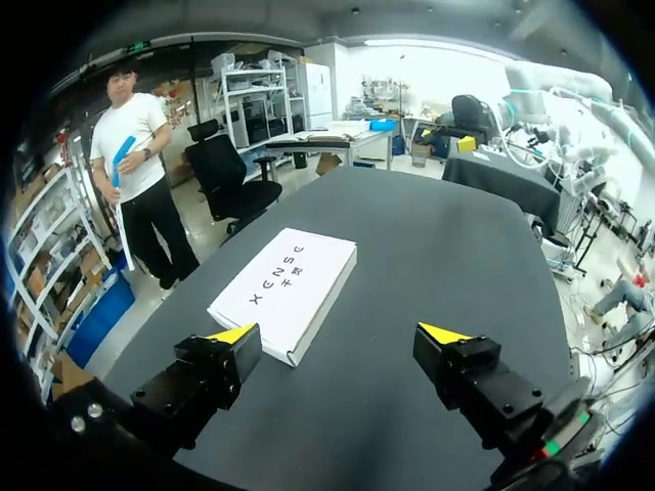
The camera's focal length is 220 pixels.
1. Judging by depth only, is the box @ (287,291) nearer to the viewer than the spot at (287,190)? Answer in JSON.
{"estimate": true}
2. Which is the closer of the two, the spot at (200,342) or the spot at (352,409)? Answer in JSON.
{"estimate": "spot at (200,342)"}
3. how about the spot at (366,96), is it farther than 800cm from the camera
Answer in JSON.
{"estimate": false}
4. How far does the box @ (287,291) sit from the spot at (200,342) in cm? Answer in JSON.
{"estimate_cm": 20.9}
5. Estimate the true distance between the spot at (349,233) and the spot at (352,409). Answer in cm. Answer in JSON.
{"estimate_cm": 32.4}
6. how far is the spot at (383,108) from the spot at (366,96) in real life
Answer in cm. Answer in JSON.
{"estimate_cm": 47.1}
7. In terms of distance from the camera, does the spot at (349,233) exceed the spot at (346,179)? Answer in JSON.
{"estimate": false}
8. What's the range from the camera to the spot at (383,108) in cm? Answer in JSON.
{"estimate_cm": 376.9}
